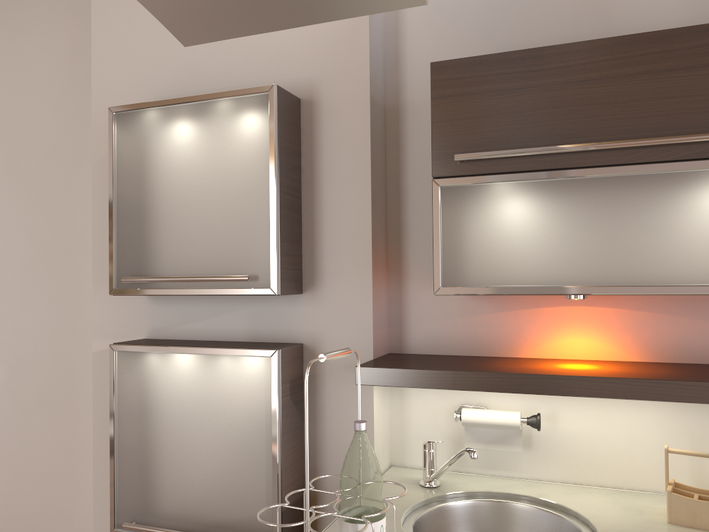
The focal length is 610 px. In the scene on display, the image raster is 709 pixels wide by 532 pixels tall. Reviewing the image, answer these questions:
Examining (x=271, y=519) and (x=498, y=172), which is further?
(x=271, y=519)

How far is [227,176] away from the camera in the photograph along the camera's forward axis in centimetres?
179

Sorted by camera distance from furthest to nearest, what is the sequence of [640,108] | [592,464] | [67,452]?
[67,452], [592,464], [640,108]

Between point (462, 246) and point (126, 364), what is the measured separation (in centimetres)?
111

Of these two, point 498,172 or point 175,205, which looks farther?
point 175,205

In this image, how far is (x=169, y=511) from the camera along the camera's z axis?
1.85 metres

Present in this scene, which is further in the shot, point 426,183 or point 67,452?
point 67,452

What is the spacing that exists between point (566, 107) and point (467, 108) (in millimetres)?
237

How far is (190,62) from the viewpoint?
2035mm

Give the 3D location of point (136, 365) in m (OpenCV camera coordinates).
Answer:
(-0.68, 0.31, 1.90)

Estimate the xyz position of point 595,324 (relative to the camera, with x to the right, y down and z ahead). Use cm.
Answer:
(67, 16, 172)

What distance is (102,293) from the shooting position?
7.07 feet

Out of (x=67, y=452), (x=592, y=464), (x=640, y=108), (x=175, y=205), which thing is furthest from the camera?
(x=67, y=452)

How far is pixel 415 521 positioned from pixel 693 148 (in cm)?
109

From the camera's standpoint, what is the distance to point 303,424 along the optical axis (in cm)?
186

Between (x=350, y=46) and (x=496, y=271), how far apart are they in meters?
0.82

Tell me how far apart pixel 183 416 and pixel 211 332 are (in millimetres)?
287

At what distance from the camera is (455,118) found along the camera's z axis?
1.55 meters

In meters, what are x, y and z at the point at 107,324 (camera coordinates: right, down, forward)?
(-0.86, 0.20, 2.14)

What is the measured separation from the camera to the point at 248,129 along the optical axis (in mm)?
1769

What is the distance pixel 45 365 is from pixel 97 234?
0.66 meters

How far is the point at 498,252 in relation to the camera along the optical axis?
1511 mm

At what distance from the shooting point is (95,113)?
218 cm
